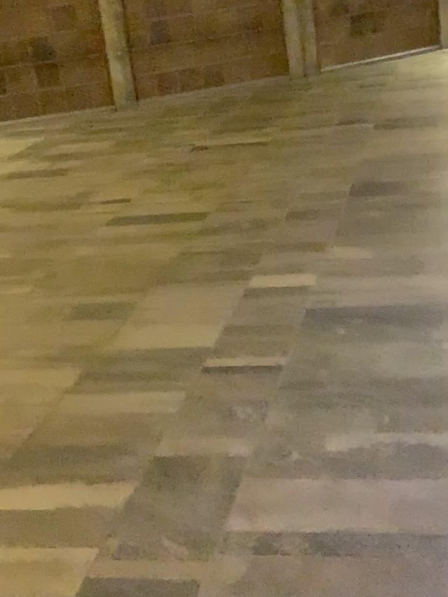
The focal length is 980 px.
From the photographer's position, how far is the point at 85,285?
453 centimetres

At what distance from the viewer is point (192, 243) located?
16.1ft

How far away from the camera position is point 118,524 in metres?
2.65

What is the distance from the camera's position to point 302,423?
120 inches

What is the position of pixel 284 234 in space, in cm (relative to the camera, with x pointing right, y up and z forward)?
(30, 32, 485)

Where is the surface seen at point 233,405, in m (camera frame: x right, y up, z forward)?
(0.03, -0.35, 3.22)

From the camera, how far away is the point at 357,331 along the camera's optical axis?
3.68 metres

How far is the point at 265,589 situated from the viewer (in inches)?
91.2

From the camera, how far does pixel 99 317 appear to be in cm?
413

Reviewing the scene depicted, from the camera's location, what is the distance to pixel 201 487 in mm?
2766

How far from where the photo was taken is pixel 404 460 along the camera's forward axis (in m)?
2.76
